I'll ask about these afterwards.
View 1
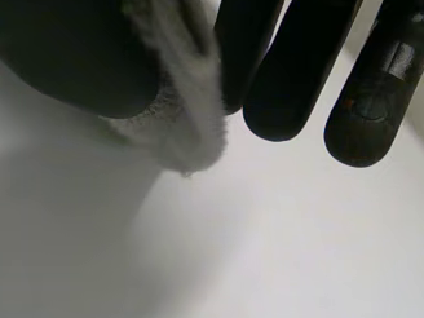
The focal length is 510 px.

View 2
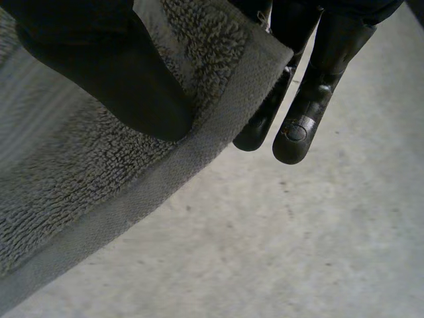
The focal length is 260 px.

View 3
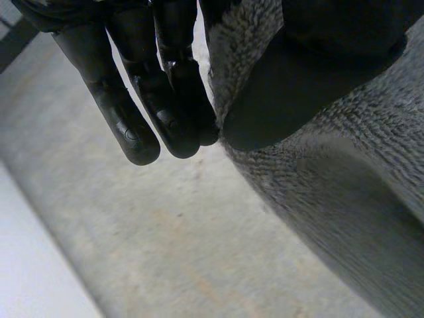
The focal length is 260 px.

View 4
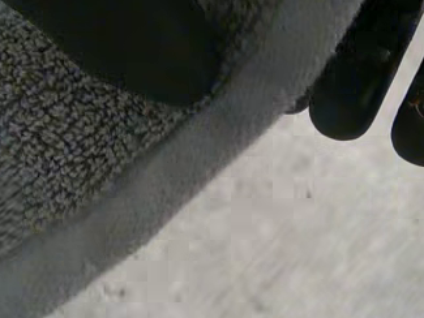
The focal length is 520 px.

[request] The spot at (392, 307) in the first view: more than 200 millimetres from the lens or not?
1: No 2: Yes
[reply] 2
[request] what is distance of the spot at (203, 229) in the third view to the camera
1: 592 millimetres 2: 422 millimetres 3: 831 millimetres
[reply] 1
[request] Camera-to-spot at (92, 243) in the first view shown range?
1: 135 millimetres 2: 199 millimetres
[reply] 2
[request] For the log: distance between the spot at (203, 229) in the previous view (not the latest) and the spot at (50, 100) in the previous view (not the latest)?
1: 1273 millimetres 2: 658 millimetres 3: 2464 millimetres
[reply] 2
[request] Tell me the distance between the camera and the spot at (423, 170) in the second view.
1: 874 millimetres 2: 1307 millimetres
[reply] 1
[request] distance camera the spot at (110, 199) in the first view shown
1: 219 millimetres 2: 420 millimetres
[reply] 1
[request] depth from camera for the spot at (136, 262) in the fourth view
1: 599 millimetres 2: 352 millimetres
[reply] 1
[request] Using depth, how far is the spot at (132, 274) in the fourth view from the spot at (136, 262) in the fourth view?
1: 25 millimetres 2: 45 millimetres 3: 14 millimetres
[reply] 3
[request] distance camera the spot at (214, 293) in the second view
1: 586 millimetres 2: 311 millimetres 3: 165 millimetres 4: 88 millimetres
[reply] 1
